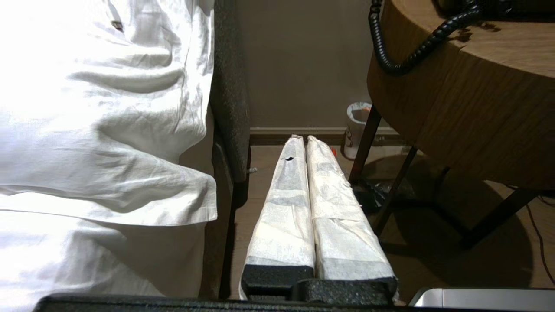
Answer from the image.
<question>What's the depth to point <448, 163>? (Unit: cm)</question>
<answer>39</answer>
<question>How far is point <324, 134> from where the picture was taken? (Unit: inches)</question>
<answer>39</answer>
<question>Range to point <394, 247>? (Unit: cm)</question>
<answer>76</answer>
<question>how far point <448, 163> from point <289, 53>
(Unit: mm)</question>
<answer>509</answer>
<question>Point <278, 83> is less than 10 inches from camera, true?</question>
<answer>no</answer>
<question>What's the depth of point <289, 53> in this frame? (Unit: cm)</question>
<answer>75</answer>
